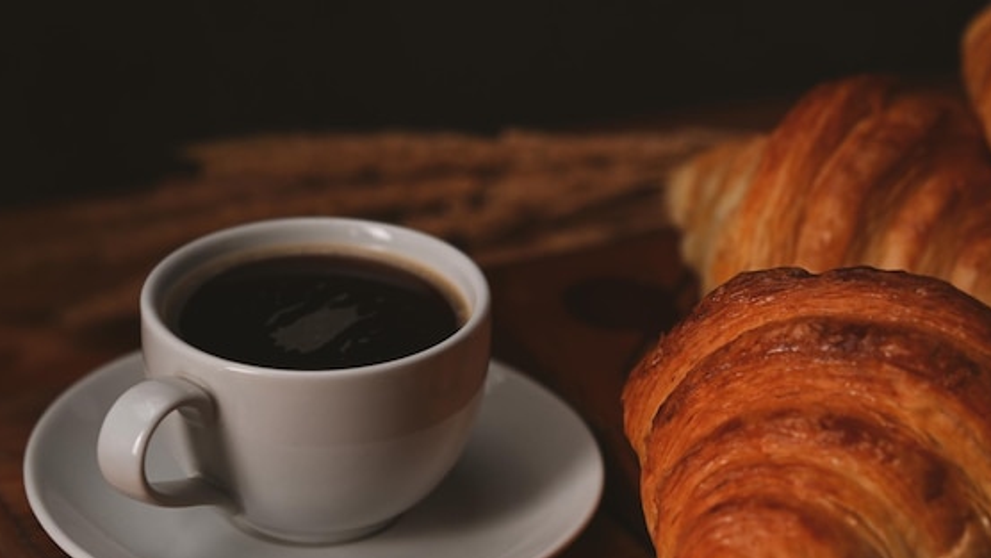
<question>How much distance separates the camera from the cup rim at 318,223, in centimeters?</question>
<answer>About 68.1 cm.</answer>
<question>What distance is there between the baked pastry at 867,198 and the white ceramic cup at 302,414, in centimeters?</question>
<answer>About 18.9 cm.</answer>
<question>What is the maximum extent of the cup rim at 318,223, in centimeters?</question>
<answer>About 9.0 cm.</answer>
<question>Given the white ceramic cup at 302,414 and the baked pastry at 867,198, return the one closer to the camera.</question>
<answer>The white ceramic cup.</answer>
